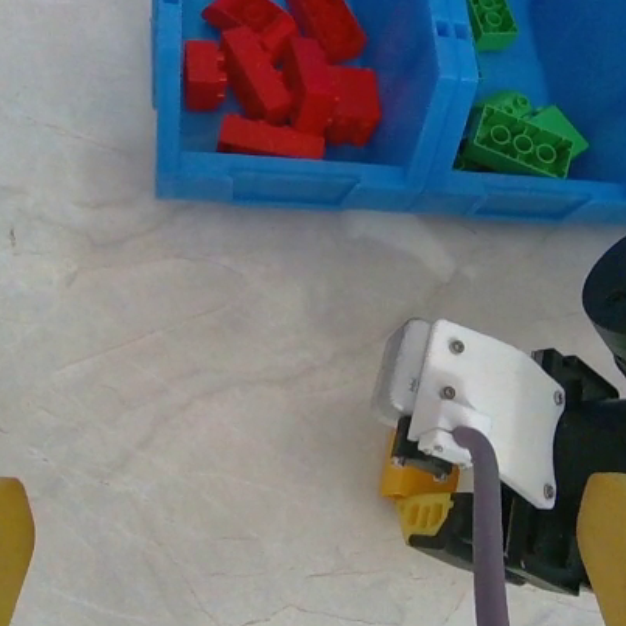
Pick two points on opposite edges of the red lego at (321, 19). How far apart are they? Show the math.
Actual size ~ 3.6 cm
Endpoints: (303, 31), (345, 5)
Size in the image = sqrt((345 - 303)**2 + (31 - 5)**2) = 49 px
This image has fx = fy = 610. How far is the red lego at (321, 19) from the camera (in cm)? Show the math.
Depth = focal length * actual size / size in the image = 610 * 3.6 / 49 = 44.8 cm
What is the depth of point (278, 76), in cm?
38.3
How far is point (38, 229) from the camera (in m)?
0.354
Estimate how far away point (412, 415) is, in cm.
22.5
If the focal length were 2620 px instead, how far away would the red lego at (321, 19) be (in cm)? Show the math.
Depth = focal length * actual size / size in the image = 2620 * 3.6 / 49 = 192.5 cm
